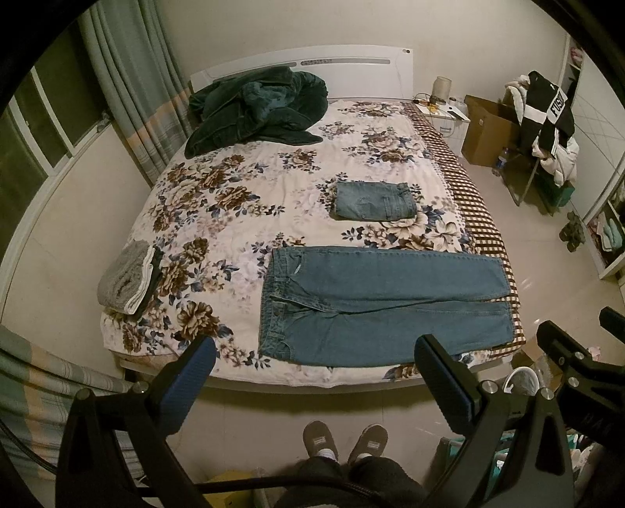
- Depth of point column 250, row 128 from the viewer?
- 50.4 inches.
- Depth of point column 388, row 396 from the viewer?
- 42.4 inches.
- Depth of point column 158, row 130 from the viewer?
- 53.3 inches.
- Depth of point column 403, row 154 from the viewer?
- 47.3 inches.
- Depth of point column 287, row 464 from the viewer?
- 37.2 inches.
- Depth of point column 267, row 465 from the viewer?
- 37.1 inches.
